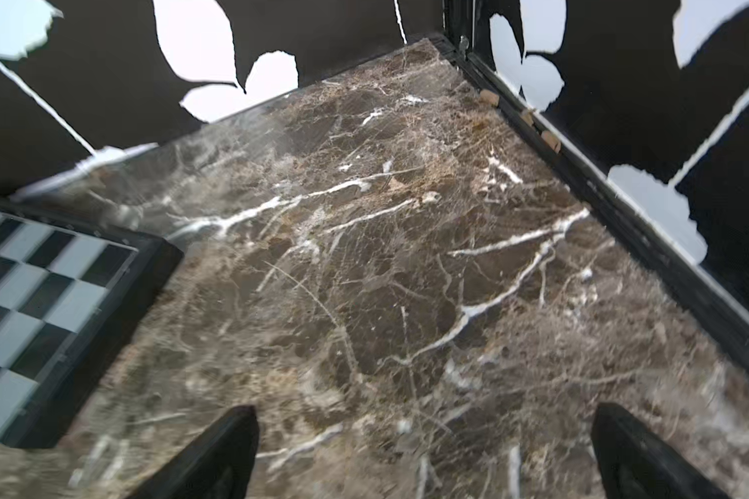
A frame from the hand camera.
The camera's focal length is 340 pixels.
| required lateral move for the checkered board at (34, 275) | left |
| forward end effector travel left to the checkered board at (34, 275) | 15.8 cm |
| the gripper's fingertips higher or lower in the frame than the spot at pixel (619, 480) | higher |
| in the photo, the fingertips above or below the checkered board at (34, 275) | below |
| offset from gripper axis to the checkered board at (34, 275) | left 30.8 cm and down 6.2 cm |
